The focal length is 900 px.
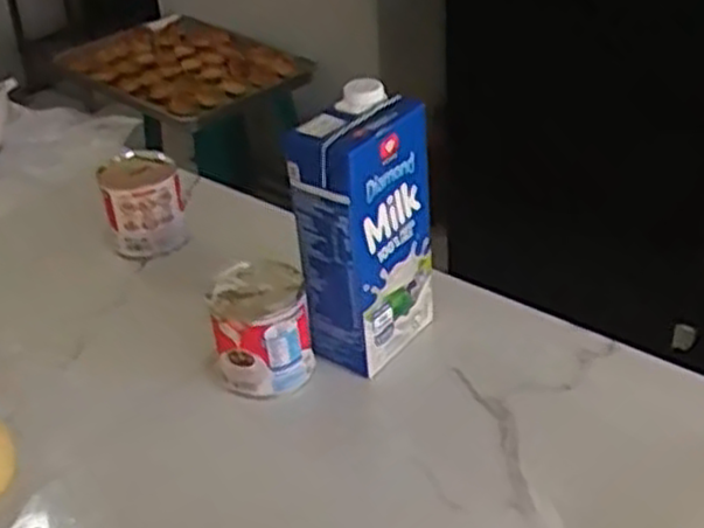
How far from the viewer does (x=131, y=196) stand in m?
0.788

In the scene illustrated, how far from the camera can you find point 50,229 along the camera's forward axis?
2.635 ft

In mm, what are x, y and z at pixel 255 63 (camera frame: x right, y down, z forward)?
(-195, -402, 1805)

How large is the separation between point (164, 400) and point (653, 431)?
35.0 centimetres

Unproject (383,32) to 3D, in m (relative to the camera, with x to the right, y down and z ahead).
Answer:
(0.061, -0.450, 1.740)

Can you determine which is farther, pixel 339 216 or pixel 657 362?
pixel 657 362

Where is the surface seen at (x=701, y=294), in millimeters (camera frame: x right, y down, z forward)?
(552, 49, 1408)

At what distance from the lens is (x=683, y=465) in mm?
585

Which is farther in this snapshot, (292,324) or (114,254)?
(114,254)

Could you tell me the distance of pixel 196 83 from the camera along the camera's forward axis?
1783 millimetres

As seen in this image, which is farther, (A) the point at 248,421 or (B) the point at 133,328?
(B) the point at 133,328

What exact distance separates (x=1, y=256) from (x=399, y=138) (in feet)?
1.402

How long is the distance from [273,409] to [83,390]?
0.150m

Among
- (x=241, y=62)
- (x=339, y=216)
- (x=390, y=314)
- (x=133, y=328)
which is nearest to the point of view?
(x=339, y=216)

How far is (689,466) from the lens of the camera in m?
0.585

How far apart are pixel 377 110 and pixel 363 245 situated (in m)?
0.093

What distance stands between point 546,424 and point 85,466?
32.3 centimetres

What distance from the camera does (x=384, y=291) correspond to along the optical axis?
651 mm

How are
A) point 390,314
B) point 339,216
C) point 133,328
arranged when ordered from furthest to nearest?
1. point 133,328
2. point 390,314
3. point 339,216

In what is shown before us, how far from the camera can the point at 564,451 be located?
604 mm

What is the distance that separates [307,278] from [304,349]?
5.4cm

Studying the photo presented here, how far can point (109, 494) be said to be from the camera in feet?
2.122

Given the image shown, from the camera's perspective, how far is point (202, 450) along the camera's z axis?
66.3 cm
